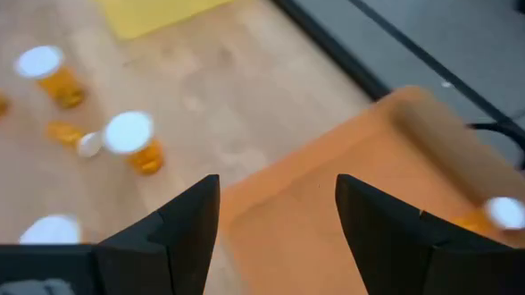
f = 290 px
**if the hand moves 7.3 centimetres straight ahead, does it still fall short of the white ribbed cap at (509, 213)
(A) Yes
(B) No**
A

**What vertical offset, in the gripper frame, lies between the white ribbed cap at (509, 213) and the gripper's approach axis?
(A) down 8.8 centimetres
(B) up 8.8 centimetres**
A

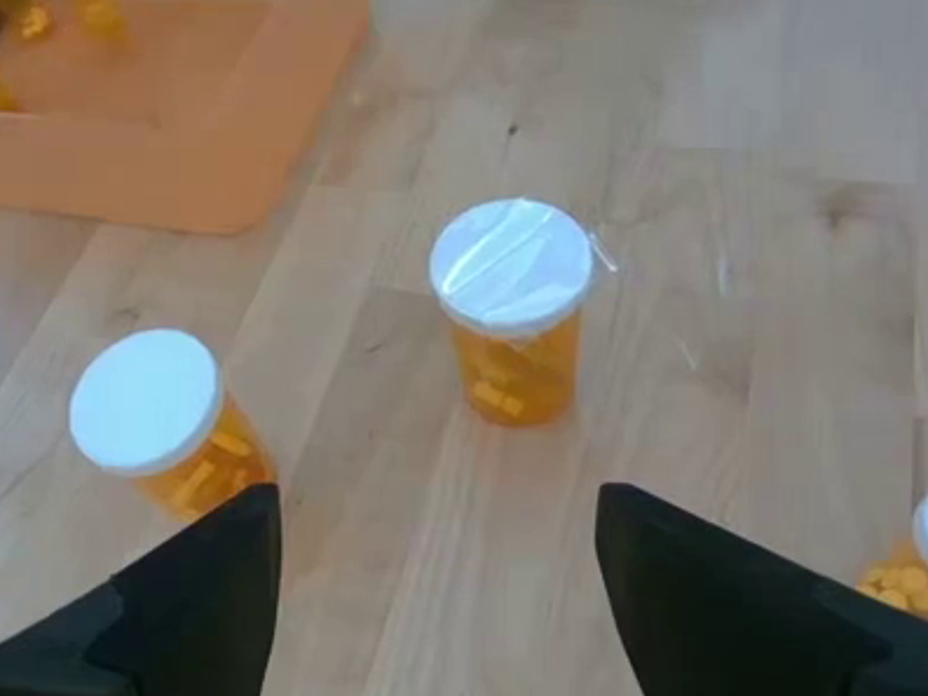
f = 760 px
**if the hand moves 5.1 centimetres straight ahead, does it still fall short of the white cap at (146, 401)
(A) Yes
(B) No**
A

